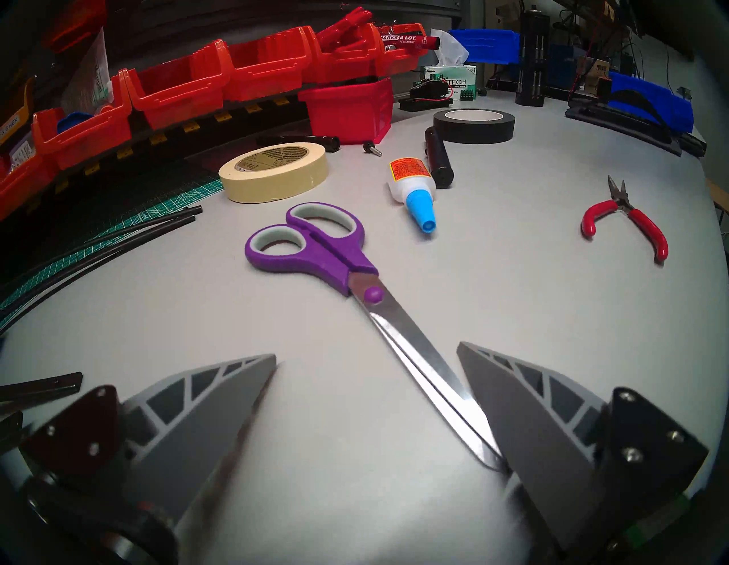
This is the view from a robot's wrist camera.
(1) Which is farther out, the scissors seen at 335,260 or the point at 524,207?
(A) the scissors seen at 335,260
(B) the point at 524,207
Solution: (B) the point at 524,207
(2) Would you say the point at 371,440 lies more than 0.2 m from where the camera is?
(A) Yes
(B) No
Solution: (B) No
